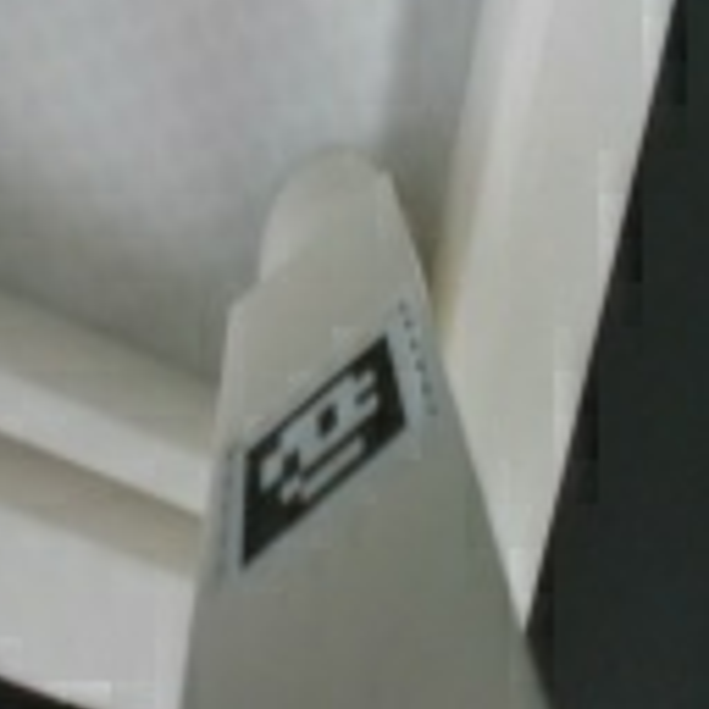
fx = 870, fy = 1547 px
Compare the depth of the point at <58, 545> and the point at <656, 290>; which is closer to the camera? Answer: The point at <58, 545> is closer.
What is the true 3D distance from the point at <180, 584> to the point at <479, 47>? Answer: Approximately 3 inches.
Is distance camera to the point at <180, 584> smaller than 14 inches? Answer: yes
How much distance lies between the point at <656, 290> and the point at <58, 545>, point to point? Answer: It comes to 5 inches.
